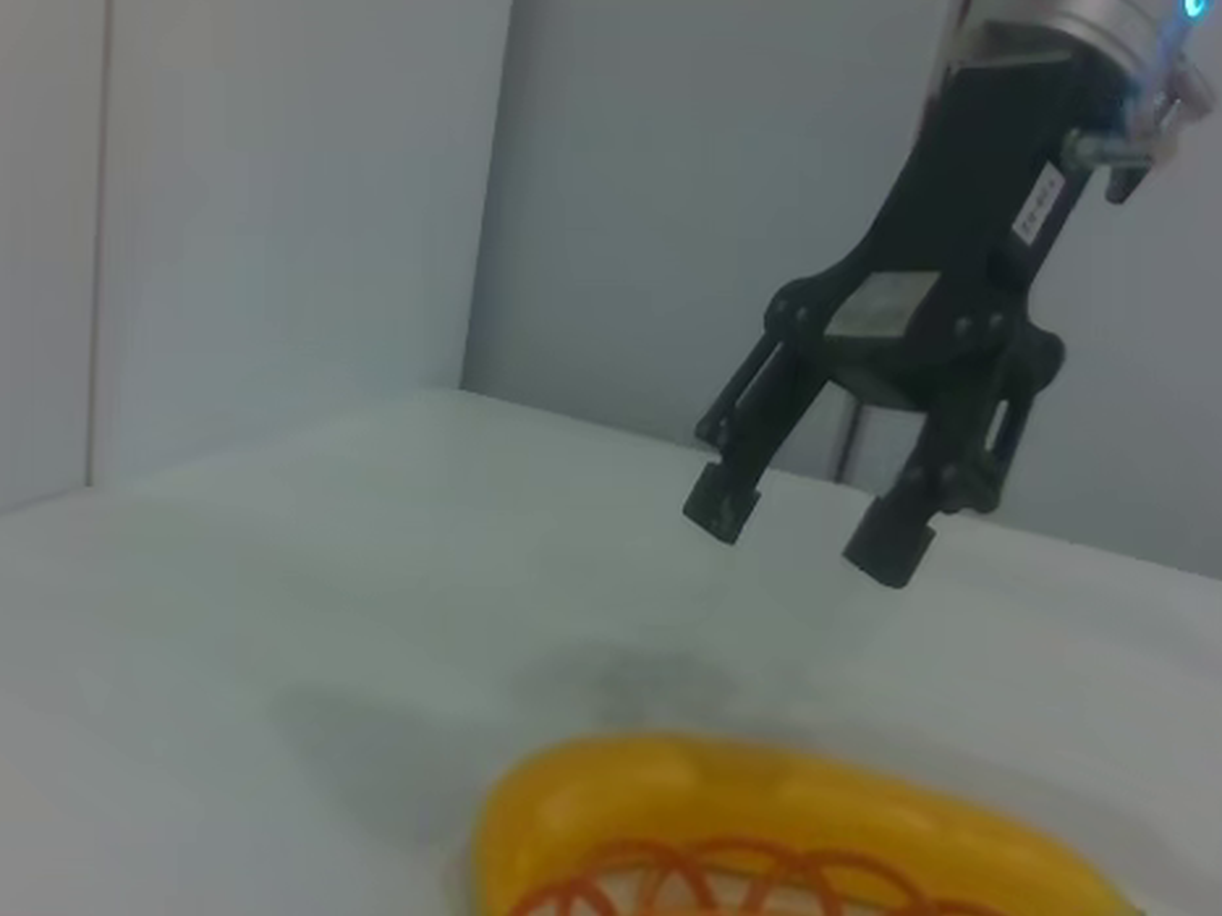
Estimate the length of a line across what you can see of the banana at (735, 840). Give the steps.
Physical size ≈ 18.4 cm
Edges: (472, 837), (1068, 845)
Size in the image = √((1068 − 472)² + (845 − 837)²) = 596 px
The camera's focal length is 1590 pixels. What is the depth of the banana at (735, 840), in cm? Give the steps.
Depth = focal length × physical size ÷ size in the image = 1590 × 18.4 ÷ 596 = 49.1 cm
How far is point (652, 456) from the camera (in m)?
0.943
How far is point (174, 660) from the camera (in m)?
0.597
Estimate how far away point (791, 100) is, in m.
0.927
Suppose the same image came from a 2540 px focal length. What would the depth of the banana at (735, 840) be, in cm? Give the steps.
Depth = focal length × physical size ÷ size in the image = 2540 × 18.4 ÷ 596 = 78.4 cm
